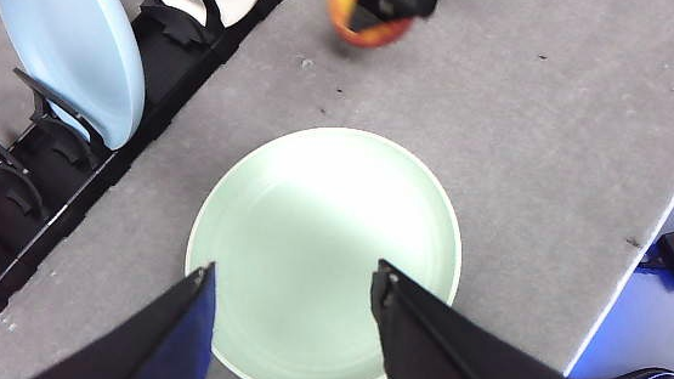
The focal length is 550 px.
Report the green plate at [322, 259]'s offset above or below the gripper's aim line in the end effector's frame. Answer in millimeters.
137 down
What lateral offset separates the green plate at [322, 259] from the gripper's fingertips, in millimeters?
20 to the right
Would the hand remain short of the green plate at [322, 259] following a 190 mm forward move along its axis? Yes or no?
yes
